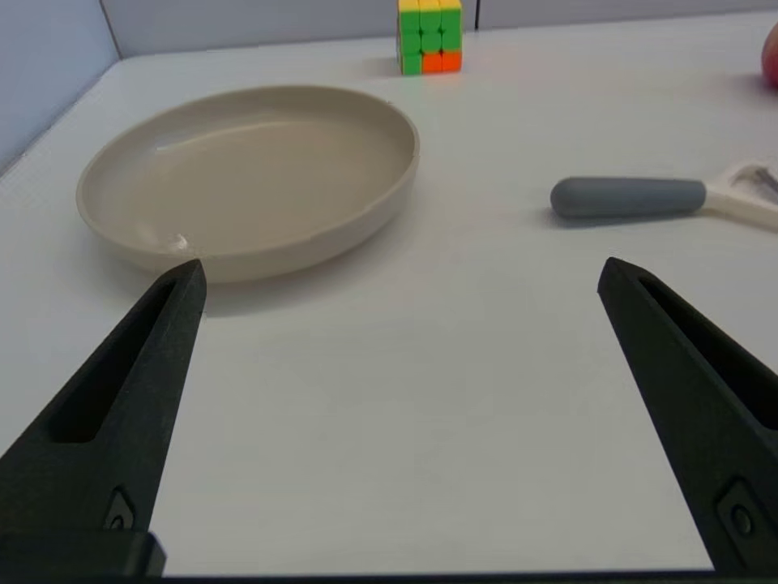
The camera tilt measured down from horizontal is 43 deg.
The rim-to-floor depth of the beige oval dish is 2.9 cm.
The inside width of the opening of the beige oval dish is 20.3 cm.
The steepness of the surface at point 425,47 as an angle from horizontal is 89 deg.
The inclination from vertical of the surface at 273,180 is 88 deg.
